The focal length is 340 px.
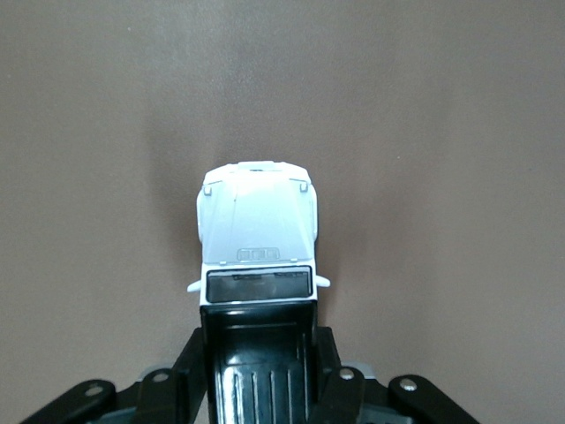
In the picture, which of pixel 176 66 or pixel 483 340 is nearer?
pixel 176 66

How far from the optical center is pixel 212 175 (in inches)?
5.82

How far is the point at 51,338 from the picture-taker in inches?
6.87

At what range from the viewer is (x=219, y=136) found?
0.537 feet

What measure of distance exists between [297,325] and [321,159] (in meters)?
0.079

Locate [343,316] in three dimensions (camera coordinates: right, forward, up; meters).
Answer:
(0.031, 0.180, -0.053)

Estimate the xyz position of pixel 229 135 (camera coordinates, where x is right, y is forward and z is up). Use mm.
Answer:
(-26, 164, 38)

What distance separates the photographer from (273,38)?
15.9 cm

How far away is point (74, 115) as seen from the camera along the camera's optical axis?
15.9 cm

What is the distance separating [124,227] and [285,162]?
3.36 inches

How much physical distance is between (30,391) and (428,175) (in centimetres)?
23.5

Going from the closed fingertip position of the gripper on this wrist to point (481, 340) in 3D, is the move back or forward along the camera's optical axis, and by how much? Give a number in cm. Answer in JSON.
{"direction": "forward", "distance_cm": 2.2}

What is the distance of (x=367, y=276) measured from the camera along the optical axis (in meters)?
0.178

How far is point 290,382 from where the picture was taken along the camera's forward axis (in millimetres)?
133

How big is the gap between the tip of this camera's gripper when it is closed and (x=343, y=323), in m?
0.045

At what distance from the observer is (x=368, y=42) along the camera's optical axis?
0.528 feet

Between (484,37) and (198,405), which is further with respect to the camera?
(484,37)

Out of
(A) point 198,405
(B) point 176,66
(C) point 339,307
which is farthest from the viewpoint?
(C) point 339,307

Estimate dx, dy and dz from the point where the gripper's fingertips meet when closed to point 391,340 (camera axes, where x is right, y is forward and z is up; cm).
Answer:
(6.8, 2.0, -0.5)

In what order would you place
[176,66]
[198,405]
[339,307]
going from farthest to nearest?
[339,307]
[176,66]
[198,405]

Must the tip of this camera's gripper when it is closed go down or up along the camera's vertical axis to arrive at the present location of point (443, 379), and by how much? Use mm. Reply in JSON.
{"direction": "down", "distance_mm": 29}

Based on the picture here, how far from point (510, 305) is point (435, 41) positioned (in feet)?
0.468

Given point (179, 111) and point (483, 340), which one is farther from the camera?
point (483, 340)

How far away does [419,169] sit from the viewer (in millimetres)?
171

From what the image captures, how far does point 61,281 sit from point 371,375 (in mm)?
165

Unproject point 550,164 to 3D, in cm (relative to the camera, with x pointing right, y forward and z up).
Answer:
(13.6, 17.4, 2.6)

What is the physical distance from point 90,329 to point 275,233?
11.4 centimetres
